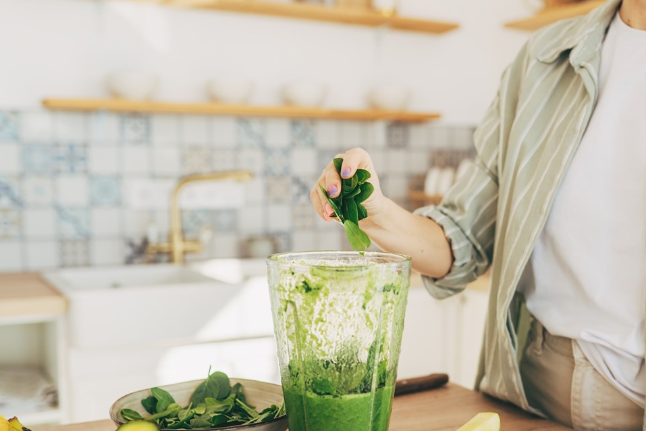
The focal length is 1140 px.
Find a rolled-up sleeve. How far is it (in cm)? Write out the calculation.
Location: (470, 210)
Endpoints: (449, 296), (509, 67)
Size in pixels = sqrt((509 - 449)^2 + (296 - 67)^2) = 237 px
Real size ≈ 33.0 cm
Distance from the camera = focal length * real size / size in pixels = 1140 * 33.0 / 237 = 158.7 cm
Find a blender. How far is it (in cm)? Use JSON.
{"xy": [337, 363], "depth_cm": 107.3}
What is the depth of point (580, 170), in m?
1.474
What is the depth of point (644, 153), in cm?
142.8
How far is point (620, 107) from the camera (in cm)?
146.8
